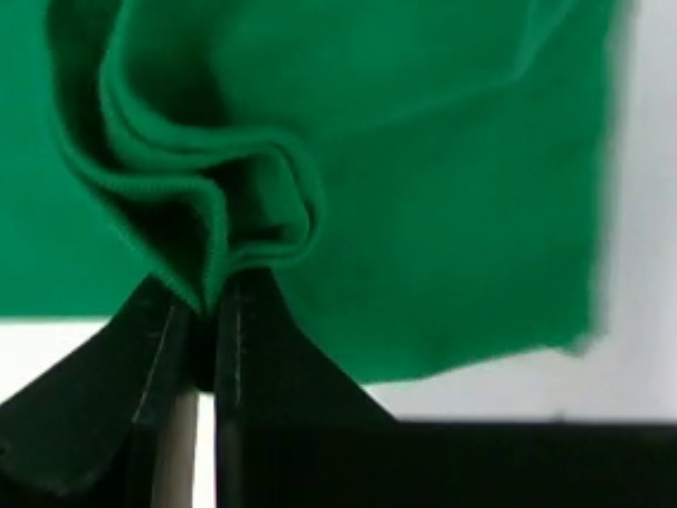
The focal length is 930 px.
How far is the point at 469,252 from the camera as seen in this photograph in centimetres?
19.4

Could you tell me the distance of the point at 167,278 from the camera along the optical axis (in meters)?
0.131

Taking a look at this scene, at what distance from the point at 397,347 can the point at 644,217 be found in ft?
0.305

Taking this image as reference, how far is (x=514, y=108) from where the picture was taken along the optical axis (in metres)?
0.188

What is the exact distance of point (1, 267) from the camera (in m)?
0.283

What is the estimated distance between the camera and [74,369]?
0.097 metres

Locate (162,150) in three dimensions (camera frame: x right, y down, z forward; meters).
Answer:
(-0.025, -0.015, 0.129)

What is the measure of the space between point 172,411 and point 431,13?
0.083m

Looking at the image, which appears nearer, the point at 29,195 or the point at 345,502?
the point at 345,502

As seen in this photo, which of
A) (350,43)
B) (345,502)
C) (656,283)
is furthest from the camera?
(656,283)

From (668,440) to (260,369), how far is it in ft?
0.212

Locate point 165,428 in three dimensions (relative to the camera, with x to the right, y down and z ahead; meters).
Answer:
(-0.019, 0.019, 0.102)

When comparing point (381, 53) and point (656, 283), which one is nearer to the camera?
point (381, 53)

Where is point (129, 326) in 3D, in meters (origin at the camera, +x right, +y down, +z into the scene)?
(-0.025, 0.009, 0.111)

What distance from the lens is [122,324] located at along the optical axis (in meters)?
0.111

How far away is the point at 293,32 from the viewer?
5.61 inches

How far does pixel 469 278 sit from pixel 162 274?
8.3 centimetres

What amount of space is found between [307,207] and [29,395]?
6.2 centimetres

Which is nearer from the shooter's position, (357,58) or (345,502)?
(345,502)

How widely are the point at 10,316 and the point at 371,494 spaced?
27.7cm

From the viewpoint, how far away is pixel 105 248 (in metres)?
0.275

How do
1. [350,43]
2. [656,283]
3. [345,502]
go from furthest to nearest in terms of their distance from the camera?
[656,283] → [350,43] → [345,502]

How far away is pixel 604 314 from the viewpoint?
25.8 cm
